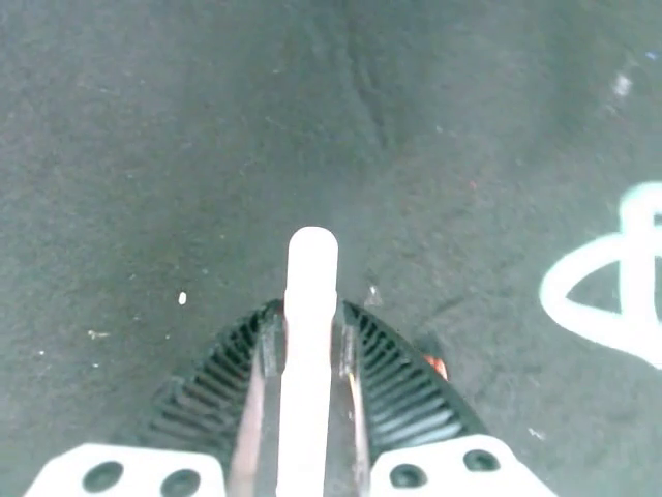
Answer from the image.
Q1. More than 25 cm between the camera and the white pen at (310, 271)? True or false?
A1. False

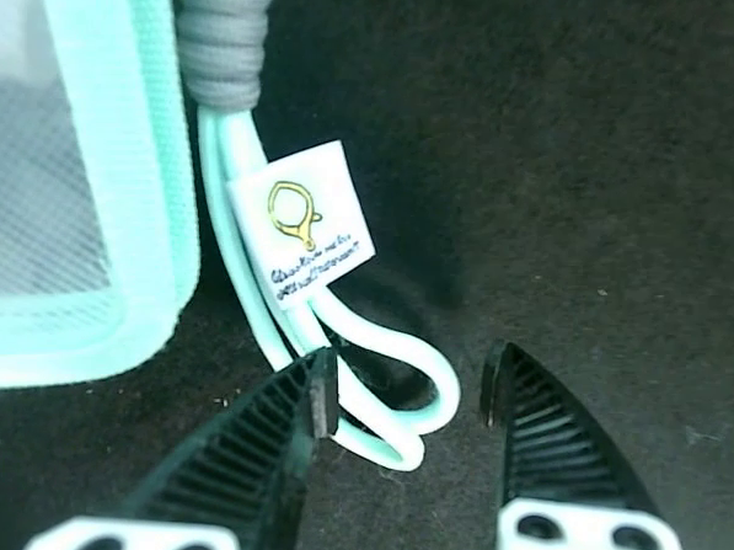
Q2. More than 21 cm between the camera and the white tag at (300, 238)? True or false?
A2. False

